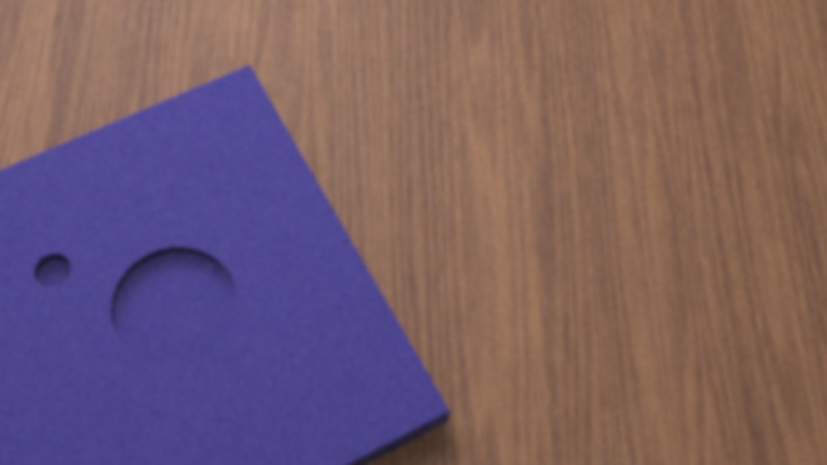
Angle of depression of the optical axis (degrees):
64
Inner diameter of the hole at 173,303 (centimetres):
3.7
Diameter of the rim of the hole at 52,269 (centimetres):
1.1
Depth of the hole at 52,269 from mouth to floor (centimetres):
0.4
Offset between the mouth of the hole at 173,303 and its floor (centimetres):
0.4
